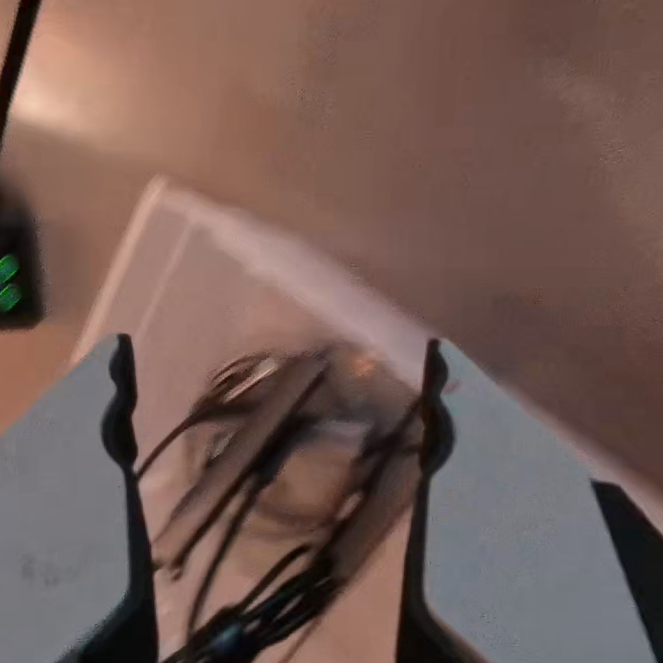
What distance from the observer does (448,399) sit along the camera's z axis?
109 mm

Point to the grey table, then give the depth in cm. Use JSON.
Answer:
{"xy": [581, 18], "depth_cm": 26.7}

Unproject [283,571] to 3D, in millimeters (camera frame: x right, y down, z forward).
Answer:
(-28, 138, 337)

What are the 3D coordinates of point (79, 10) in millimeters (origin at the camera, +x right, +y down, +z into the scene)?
(-150, -185, 374)

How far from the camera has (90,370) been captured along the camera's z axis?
112 millimetres

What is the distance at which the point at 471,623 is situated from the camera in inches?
2.70

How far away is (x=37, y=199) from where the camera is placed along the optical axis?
40.2cm

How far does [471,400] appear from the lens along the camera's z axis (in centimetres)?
10.9

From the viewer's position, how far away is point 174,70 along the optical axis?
349 millimetres

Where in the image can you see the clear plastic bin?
(182, 233)

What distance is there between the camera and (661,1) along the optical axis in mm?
256

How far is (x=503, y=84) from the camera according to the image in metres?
0.28

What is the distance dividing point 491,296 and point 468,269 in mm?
16
